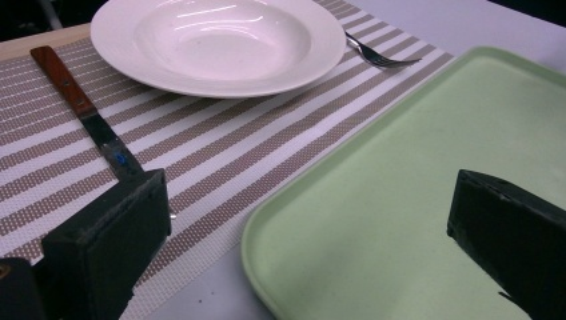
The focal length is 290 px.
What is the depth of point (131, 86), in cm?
23.6
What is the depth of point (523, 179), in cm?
21.4
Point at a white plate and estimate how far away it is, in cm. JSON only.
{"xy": [204, 48], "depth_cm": 26.9}
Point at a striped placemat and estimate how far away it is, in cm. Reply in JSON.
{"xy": [232, 147], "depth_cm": 20.5}
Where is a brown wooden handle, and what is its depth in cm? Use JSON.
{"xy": [44, 55], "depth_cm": 23.1}
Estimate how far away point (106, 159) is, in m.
0.186
